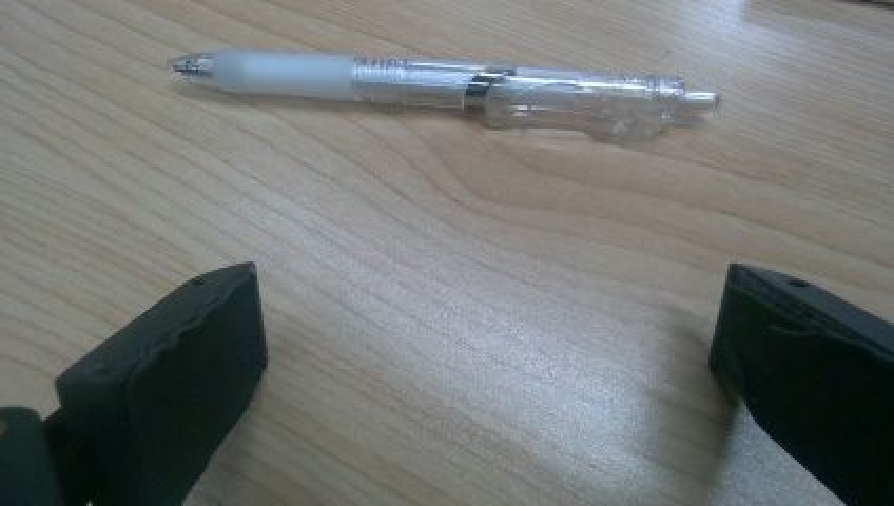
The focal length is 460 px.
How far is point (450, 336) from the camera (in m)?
0.100
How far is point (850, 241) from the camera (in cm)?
11.0
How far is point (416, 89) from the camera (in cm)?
12.3
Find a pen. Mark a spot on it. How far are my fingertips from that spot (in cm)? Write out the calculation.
Where the fingertips would meet: at (482, 279), depth ≈ 11.2 cm
Pen: at (530, 100), depth ≈ 12.1 cm
Forward = object depth − fingertip depth = 12.1 − 11.2 = 0.9 cm
Right of the fingertips ≈ 1.3 cm
Down from the fingertips ≈ -4.7 cm
Total distance = √(forward² + right² + down²) = √(0.9² + 1.3² + (-4.7)²) = 5.0 cm
